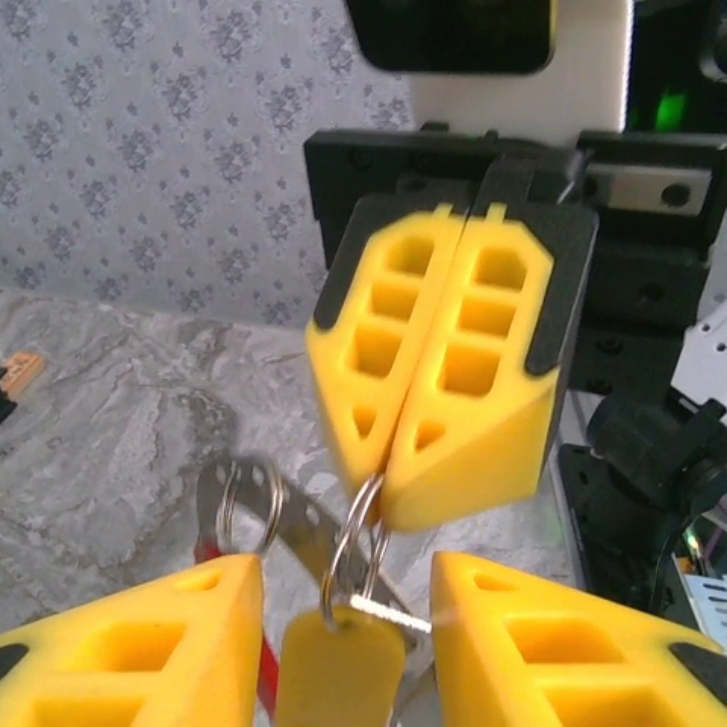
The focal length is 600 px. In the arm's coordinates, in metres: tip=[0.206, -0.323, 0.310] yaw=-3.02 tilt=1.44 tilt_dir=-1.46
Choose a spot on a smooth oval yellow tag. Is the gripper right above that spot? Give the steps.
Smooth oval yellow tag: pixel (340, 674)
Where the gripper would land: (338, 647)
Gap right in the image ≈ 0.001 m
Gap up in the image ≈ 0.001 m
Image right, in the arm's axes = (cos(yaw), sin(yaw)) = (cos(-3.02), sin(-3.02)) = (-0.993, -0.121)
Image up, in the arm's axes = (-sin(yaw), cos(yaw)) = (0.121, -0.993)
Move = gap right × image right + gap up × image up = 0.001 × (-0.993, -0.121) + 0.001 × (0.121, -0.993) = (-0.001, -0.001) m
Target = tip + move = (0.206, -0.323) + (-0.001, -0.001) = (0.205, -0.324) m
Distance to move = √((-0.001)² + (-0.001)²) = 0.001 m
Lined up (within 0.02 m)? 0.001 < 0.02, so yes
